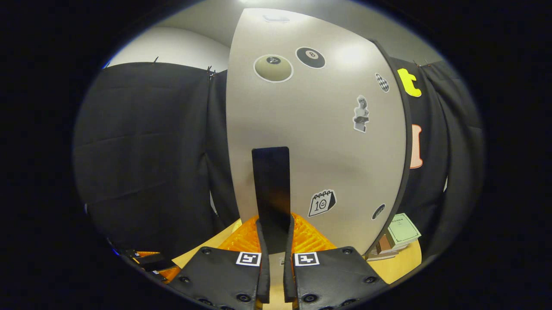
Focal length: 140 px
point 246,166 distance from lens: 122 millimetres
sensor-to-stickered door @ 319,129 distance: 133 millimetres
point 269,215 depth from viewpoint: 110 millimetres
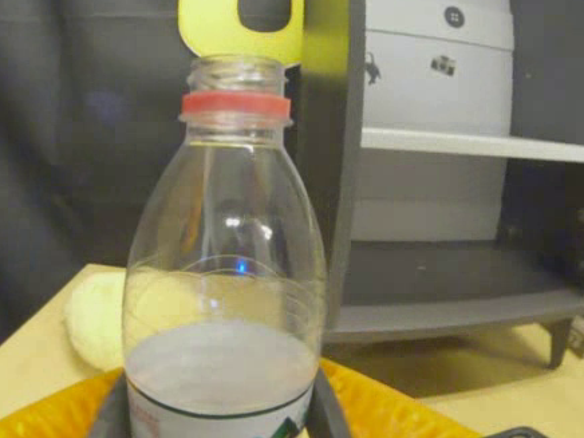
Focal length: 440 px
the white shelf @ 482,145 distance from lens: 394 millimetres
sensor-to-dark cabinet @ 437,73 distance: 697 millimetres
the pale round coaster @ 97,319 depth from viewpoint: 452 millimetres
